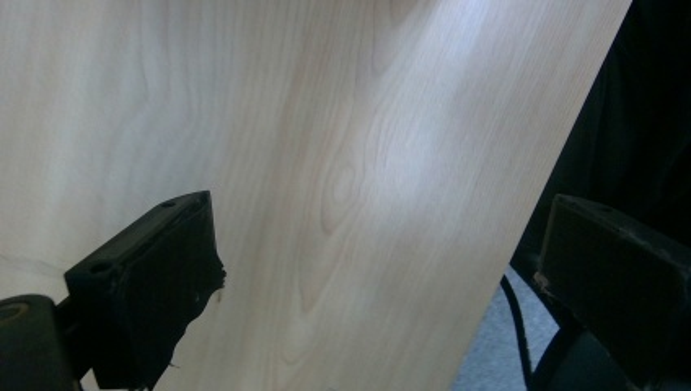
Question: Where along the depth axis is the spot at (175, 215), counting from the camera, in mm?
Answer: 77 millimeters

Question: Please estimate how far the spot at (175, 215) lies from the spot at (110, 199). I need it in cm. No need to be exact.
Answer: 17 centimeters

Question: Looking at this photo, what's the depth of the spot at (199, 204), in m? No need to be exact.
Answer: 0.09 meters

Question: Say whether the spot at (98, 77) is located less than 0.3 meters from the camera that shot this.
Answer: yes

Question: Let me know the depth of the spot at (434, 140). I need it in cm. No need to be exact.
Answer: 21 centimeters

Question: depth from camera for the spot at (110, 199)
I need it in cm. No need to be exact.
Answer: 21 centimeters

